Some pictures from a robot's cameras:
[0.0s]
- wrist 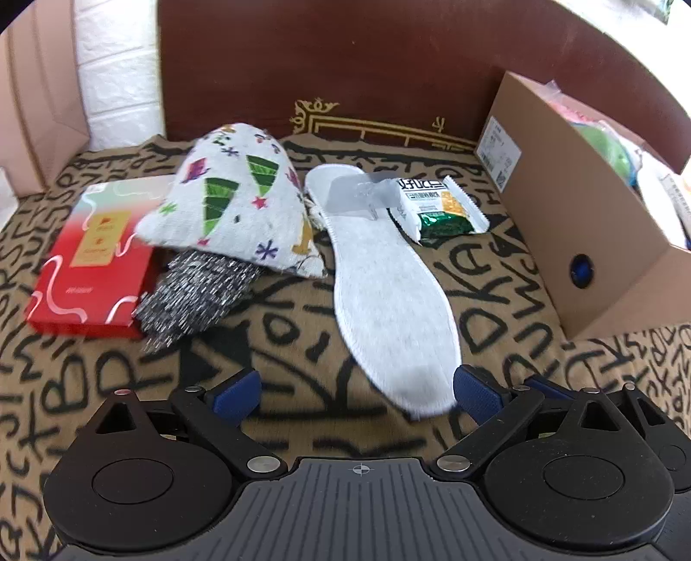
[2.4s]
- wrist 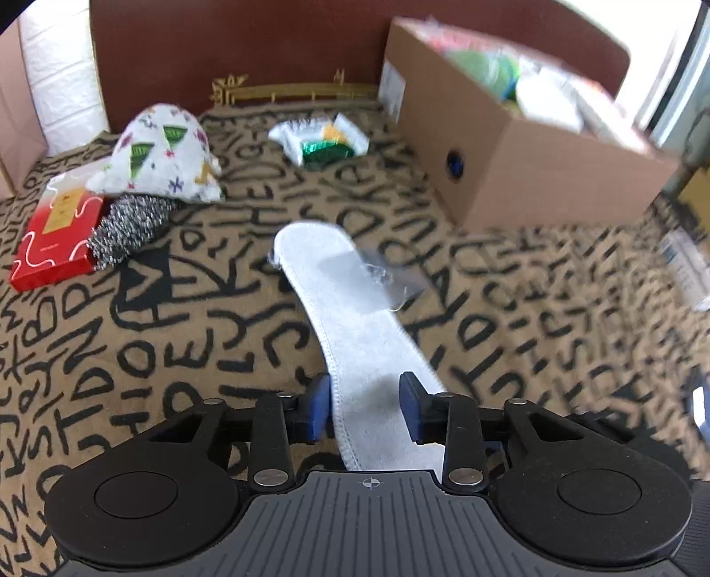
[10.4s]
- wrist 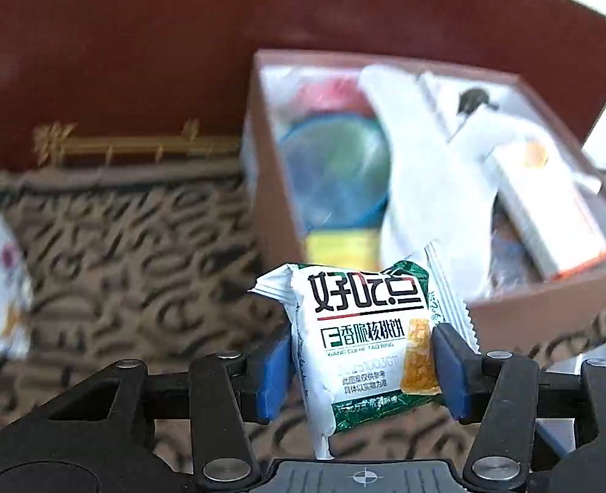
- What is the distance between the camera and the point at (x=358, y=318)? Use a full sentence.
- In this image, the depth of the point at (x=358, y=318) is roughly 13.0 centimetres.
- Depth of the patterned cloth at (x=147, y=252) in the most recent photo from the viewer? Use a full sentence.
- The camera is separated from the patterned cloth at (x=147, y=252) in the most recent photo by 35.8 centimetres.
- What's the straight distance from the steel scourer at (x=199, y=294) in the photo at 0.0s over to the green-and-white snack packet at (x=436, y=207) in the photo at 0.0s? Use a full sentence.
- Measured in 3D, the distance from the steel scourer at (x=199, y=294) in the photo at 0.0s to the green-and-white snack packet at (x=436, y=207) in the photo at 0.0s is 17.1 centimetres.
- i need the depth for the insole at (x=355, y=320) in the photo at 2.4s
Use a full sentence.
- The insole at (x=355, y=320) in the photo at 2.4s has a depth from the camera of 17.2 centimetres.
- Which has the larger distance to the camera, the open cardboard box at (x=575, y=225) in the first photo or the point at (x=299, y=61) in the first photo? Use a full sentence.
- Between the open cardboard box at (x=575, y=225) in the first photo and the point at (x=299, y=61) in the first photo, the more distant from the lens is the point at (x=299, y=61) in the first photo.
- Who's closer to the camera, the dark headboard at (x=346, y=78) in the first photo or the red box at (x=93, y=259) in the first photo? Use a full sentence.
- Of the red box at (x=93, y=259) in the first photo and the dark headboard at (x=346, y=78) in the first photo, the one nearer the lens is the red box.
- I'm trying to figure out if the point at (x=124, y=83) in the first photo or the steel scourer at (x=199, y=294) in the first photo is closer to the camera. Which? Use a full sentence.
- Checking the point at (x=124, y=83) in the first photo against the steel scourer at (x=199, y=294) in the first photo, the one with less depth is the steel scourer at (x=199, y=294) in the first photo.
